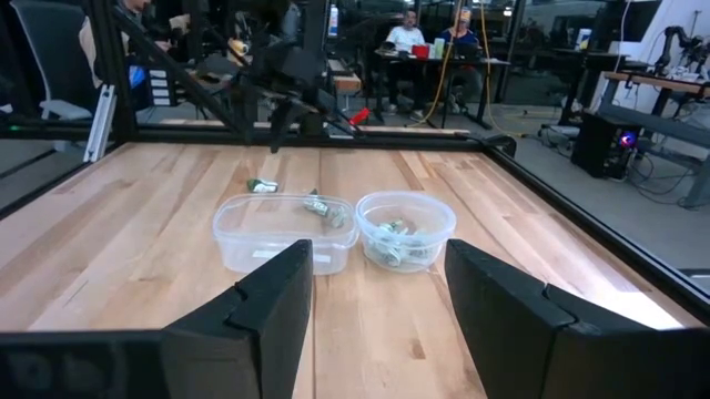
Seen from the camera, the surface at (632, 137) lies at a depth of nine feet.
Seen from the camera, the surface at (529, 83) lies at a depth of thirteen feet.
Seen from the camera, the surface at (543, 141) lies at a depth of twelve feet.
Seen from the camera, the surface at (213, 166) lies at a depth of two feet.
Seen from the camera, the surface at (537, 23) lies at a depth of twelve feet.
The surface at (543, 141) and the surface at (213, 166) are twelve feet apart.
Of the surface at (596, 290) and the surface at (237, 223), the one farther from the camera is the surface at (237, 223).
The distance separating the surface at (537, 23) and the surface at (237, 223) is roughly fourteen feet.
